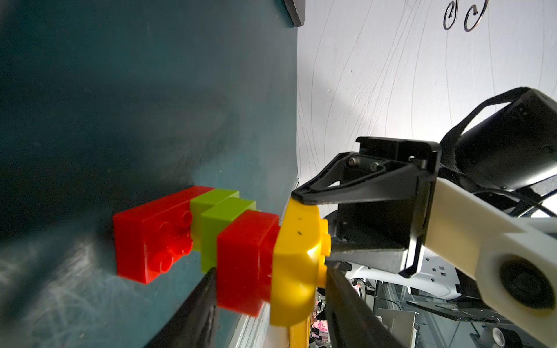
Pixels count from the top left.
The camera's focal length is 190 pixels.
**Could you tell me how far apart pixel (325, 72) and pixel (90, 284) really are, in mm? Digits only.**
617

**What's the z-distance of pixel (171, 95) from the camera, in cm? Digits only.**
12.2

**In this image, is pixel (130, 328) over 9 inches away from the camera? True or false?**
false

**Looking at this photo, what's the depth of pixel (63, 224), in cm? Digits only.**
7.5

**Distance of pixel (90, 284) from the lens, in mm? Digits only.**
86

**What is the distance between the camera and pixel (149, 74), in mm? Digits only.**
106

